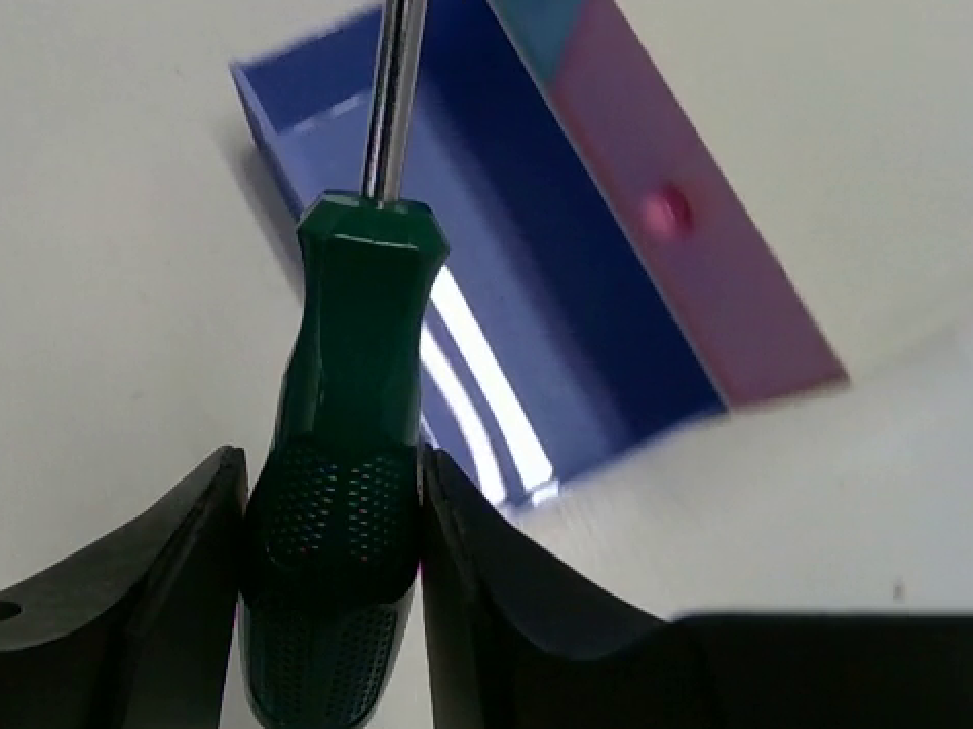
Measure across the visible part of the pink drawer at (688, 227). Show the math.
Physical span ≈ 14.6 cm
Edge pixels: (571, 37), (789, 392)
Span in pixels = √((789 − 571)² + (392 − 37)²) = 417 px
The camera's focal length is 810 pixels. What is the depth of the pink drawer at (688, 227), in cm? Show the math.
Depth = focal length × physical span ÷ span in pixels = 810 × 14.6 ÷ 417 = 28.4 cm
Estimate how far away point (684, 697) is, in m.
0.036
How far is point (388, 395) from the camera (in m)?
0.126
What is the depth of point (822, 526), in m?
0.379
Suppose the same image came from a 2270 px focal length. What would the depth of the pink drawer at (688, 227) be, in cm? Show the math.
Depth = focal length × physical span ÷ span in pixels = 2270 × 14.6 ÷ 417 = 79.5 cm
